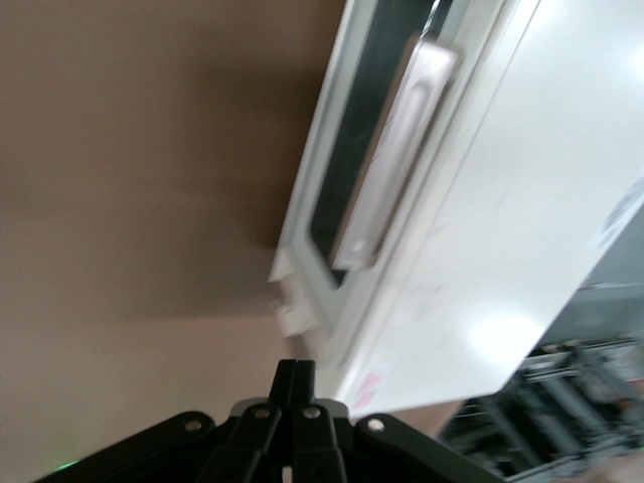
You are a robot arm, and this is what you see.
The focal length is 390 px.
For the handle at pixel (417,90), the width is 2.5 cm.
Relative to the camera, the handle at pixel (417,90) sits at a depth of 18.9 cm.
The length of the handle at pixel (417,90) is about 13.2 cm.
